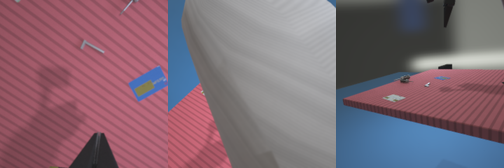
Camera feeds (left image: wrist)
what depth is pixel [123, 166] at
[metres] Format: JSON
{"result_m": 0.375}

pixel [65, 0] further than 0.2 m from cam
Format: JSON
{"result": true}

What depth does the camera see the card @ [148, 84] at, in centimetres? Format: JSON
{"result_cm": 34.4}

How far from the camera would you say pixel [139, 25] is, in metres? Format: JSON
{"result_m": 0.337}

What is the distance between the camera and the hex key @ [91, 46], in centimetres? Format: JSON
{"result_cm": 35.5}

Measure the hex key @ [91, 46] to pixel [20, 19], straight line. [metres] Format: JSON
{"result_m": 0.163}

